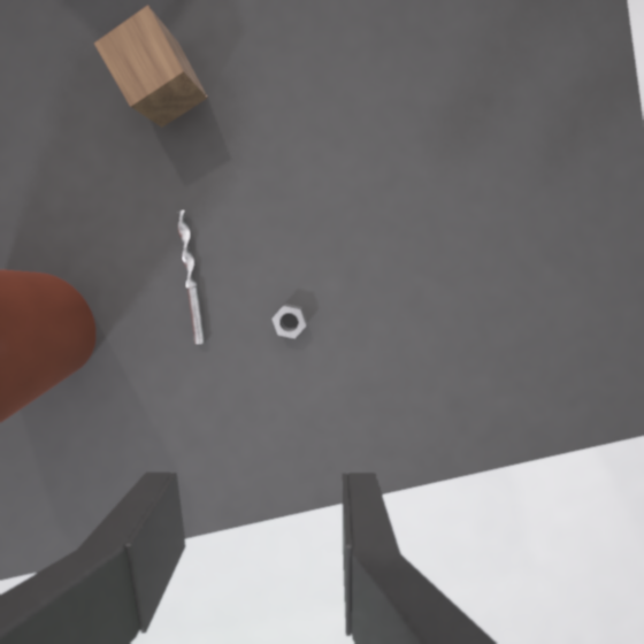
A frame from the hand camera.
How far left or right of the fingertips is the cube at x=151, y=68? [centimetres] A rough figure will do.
Left 6 centimetres
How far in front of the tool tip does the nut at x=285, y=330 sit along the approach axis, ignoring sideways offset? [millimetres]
Roughly 110 millimetres
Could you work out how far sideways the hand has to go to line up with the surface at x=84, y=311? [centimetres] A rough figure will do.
Left 12 centimetres
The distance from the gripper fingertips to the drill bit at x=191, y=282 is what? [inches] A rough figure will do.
Roughly 5 inches
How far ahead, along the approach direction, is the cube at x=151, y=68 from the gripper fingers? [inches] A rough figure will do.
Roughly 4 inches
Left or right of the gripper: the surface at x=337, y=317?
Right
